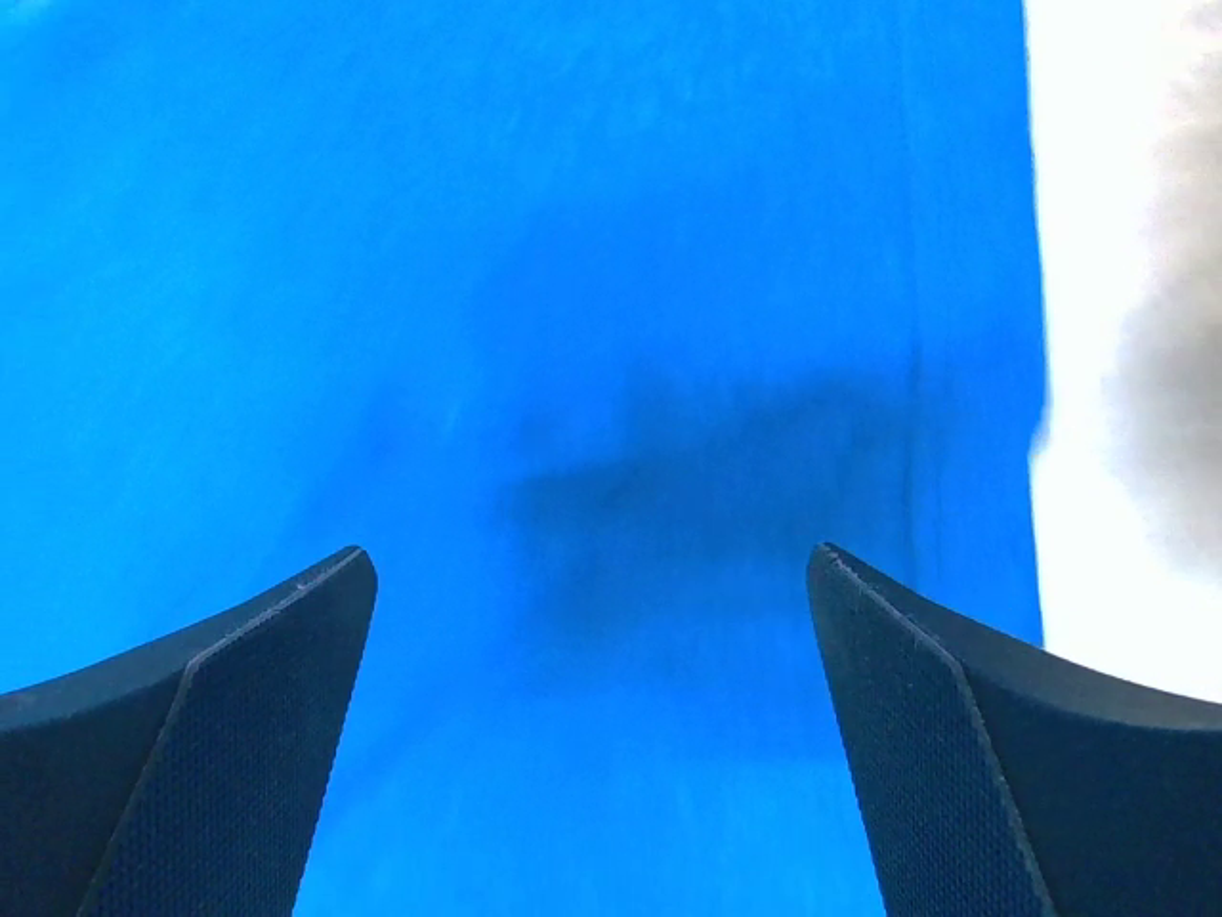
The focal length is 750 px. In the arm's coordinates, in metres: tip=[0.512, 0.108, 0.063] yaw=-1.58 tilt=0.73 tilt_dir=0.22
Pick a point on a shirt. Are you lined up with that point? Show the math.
Shirt: at (575, 381)
Spot straight below the gripper: (623, 517)
Offset right in the image: about -0.011 m
Offset up in the image: about 0.034 m
Image right, in the arm's axes = (cos(yaw), sin(yaw)) = (cos(-1.58), sin(-1.58)) = (-0.009, -1.000)
Image up, in the arm's axes = (-sin(yaw), cos(yaw)) = (1.000, -0.009)
Move = offset right * image right + offset up * image up = -0.011 * (-0.009, -1.000) + 0.034 * (1.000, -0.009) = (0.034, 0.011) m
Target = tip + move = (0.512, 0.108) + (0.034, 0.011) = (0.546, 0.119) m
Distance to move = sqrt(0.034^2 + 0.011^2) = 0.036 m
Lined up (within 0.02 m)? 0.036 >= 0.02, so no
